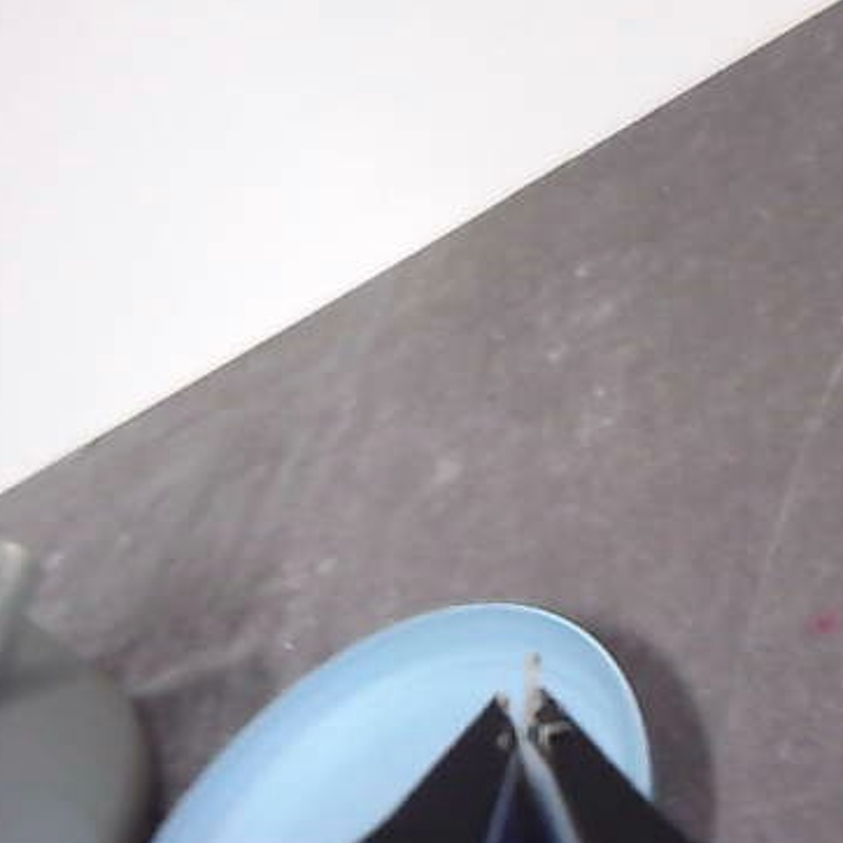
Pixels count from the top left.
Measured along the approach axis, the fingertips are short of the plate located at (369, 767) by 20.2 cm.
Seen from the hand camera, aiming at the plate located at (369, 767) calls for a shift down.
The lateral move that lines the hand up with the plate located at (369, 767) is 5.5 cm left.
